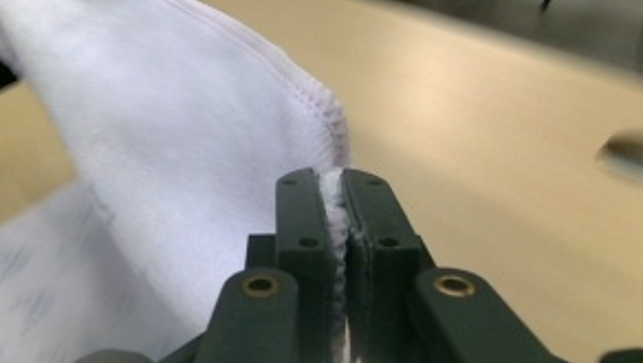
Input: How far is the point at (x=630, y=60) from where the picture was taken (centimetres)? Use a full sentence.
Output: The estimated depth of the point at (x=630, y=60) from the camera is 145.5 centimetres.
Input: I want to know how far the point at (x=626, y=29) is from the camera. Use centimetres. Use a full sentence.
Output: The range from the camera to the point at (x=626, y=29) is 156.9 centimetres.
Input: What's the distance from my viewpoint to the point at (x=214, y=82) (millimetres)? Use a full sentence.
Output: Seen from the camera, the point at (x=214, y=82) lies at a depth of 159 millimetres.
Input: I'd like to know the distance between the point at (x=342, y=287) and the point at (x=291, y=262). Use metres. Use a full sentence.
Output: The real-world distance between the point at (x=342, y=287) and the point at (x=291, y=262) is approximately 0.014 metres.
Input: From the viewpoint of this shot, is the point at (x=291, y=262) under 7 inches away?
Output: Yes
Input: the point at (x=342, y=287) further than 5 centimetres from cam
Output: Yes
